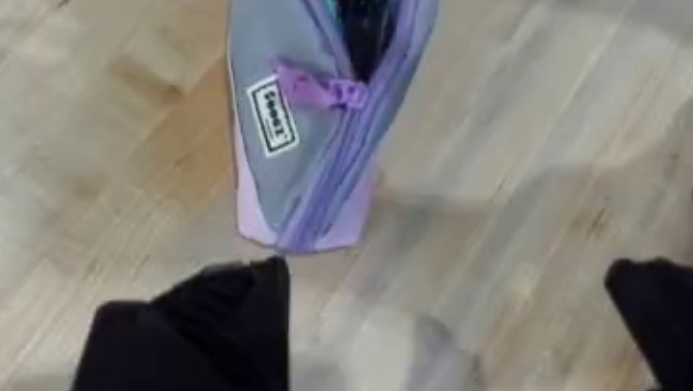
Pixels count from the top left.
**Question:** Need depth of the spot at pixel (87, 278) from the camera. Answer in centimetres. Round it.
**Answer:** Around 36 cm.

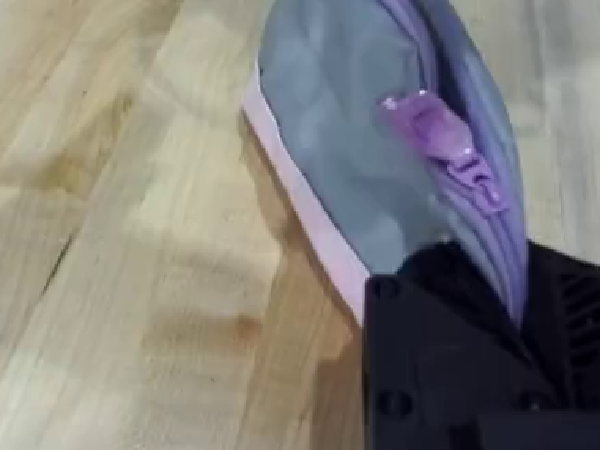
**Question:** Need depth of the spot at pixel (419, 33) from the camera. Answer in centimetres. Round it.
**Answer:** Around 21 cm.

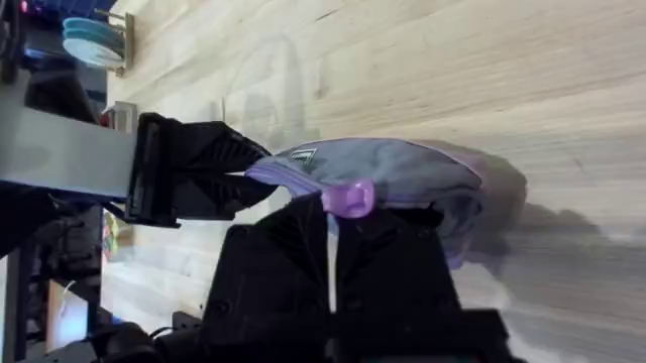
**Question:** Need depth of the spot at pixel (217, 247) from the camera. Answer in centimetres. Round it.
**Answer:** Around 54 cm.

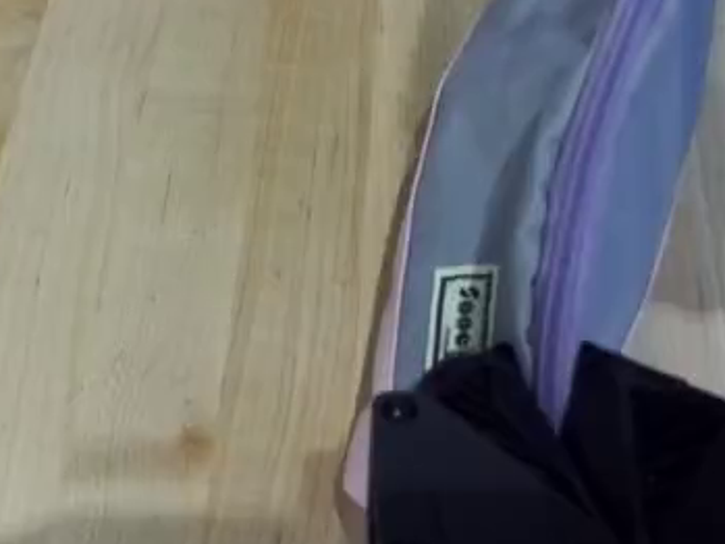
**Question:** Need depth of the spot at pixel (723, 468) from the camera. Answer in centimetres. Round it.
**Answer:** Around 13 cm.

